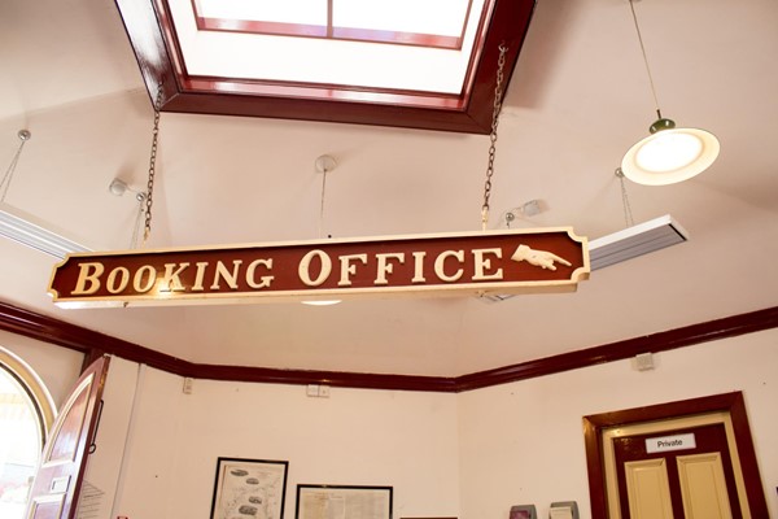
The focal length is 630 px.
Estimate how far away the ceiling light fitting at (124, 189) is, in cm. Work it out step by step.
Edges: (109, 183), (145, 200)
True span ≈ 27.4 cm
Span in pixels = √((145 - 109)² + (200 - 183)²) = 40 px
Depth = focal length · true span / span in pixels = 630 · 27.4 / 40 = 431.6 cm
